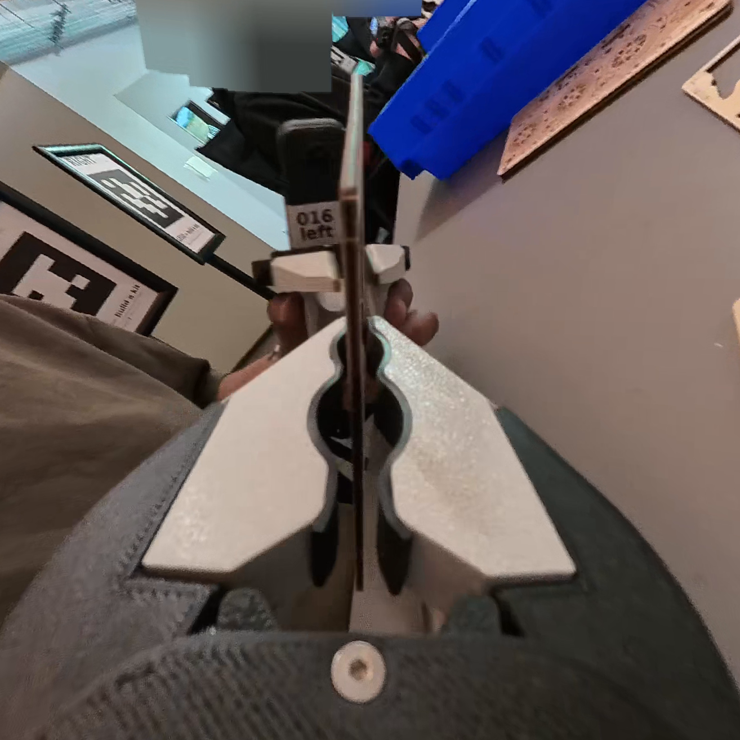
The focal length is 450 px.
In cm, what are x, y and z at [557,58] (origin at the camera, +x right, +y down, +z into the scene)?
(15.5, -26.0, 37.4)

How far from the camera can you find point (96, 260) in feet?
2.472

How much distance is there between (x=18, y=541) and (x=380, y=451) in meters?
0.214

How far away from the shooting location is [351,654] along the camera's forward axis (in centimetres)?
5.3

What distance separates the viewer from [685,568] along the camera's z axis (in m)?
0.142

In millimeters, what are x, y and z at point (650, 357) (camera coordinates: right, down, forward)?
(114, -5, 187)

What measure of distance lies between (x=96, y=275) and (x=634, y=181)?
2.607 ft

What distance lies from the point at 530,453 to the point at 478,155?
1.502 feet

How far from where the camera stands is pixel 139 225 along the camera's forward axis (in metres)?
3.769

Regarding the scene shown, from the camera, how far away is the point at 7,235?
0.690 m

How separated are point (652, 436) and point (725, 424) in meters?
0.023

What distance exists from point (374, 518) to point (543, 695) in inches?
9.47

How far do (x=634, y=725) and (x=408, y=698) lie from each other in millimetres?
23

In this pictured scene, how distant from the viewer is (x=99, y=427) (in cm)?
31.2

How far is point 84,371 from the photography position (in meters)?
0.362

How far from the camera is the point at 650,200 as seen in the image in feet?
0.763

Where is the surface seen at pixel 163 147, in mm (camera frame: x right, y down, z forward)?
(-1867, -2005, 3989)

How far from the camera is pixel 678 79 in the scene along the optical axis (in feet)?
0.861
